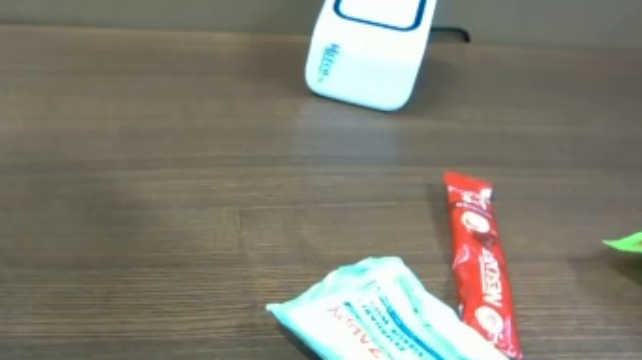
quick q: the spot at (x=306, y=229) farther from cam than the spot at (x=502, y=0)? No
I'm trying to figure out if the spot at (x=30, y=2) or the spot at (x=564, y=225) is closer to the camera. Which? The spot at (x=564, y=225)
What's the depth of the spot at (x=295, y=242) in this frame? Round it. Approximately 37 cm
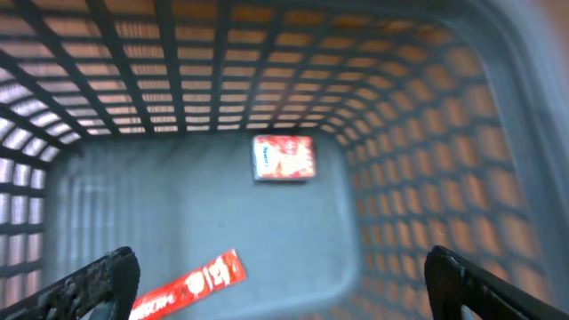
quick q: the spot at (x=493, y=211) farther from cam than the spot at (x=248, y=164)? No
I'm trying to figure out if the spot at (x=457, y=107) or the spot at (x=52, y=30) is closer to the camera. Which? The spot at (x=52, y=30)
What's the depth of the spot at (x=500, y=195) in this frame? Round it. Approximately 21 cm
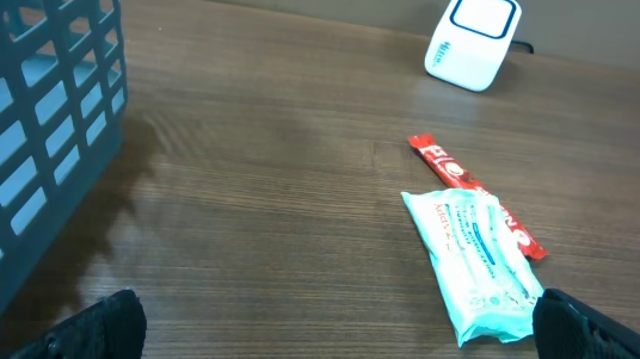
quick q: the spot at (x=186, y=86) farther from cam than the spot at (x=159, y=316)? Yes
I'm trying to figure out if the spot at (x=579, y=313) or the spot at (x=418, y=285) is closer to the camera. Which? The spot at (x=579, y=313)
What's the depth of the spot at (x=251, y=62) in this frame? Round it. Approximately 46 cm
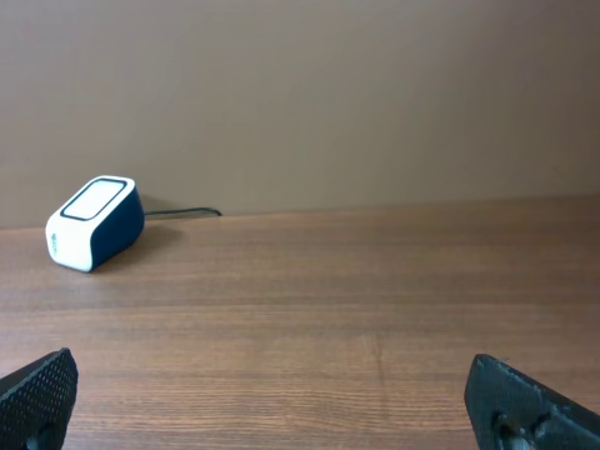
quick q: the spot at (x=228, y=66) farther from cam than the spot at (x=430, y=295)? Yes
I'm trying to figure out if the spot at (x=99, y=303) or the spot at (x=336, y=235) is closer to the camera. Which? The spot at (x=99, y=303)
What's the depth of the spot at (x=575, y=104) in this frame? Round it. Approximately 57 cm
